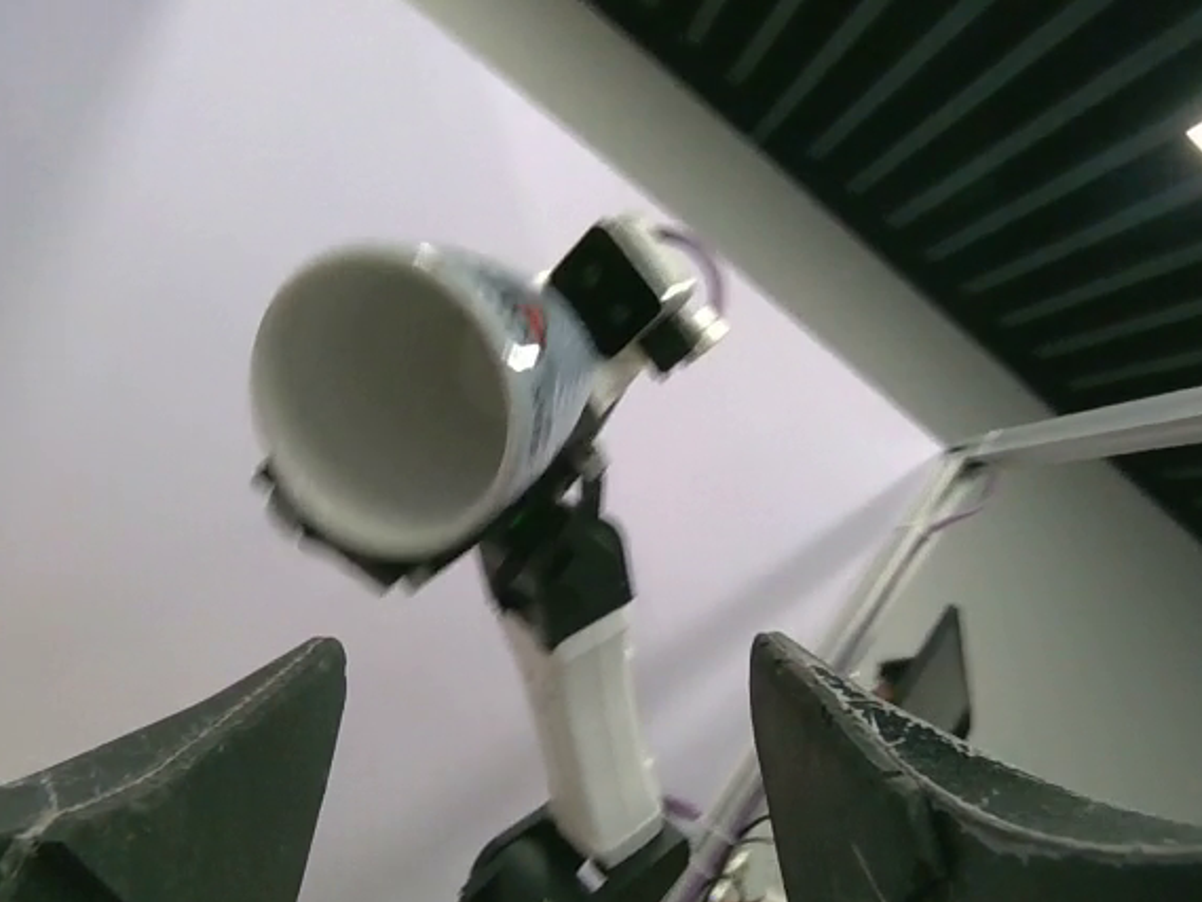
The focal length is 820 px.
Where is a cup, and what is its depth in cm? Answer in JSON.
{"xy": [423, 379], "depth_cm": 20.7}
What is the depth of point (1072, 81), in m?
2.19
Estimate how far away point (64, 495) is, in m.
0.71
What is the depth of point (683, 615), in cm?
82.9
